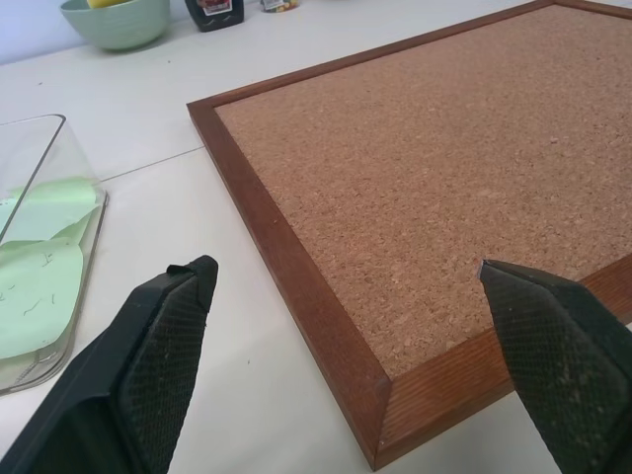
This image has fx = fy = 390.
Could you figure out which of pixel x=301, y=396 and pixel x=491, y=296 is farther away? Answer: pixel x=301, y=396
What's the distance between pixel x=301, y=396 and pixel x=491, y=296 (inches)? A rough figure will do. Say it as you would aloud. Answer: three inches
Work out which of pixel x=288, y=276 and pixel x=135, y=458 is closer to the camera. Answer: pixel x=135, y=458
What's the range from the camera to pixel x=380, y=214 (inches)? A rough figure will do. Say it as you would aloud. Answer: eight inches
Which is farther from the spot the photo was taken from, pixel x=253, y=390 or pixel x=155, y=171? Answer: pixel x=155, y=171
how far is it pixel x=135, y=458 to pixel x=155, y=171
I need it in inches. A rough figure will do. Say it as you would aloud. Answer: ten inches
